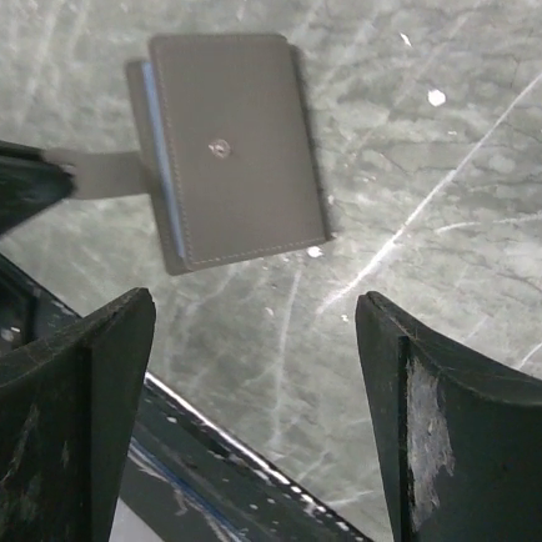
Operator: Say whether the card holder at (229, 170) is less than 5 centimetres from the pincer tips. Return a boolean.
Robot: false
